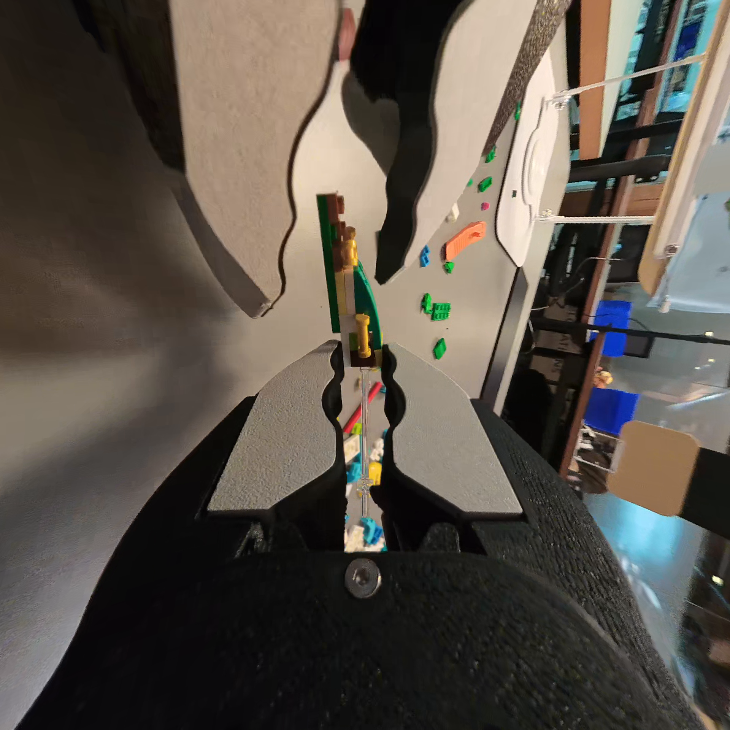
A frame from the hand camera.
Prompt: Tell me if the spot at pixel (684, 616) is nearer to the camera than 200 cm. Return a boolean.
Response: False

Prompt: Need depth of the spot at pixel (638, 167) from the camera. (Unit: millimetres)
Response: 556 mm

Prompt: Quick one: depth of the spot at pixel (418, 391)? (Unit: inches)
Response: 3.7 in

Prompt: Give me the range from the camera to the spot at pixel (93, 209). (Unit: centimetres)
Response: 9.5 cm

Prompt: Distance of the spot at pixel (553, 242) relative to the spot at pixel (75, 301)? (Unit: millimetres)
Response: 3172 mm

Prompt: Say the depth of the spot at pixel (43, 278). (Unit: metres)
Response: 0.090 m

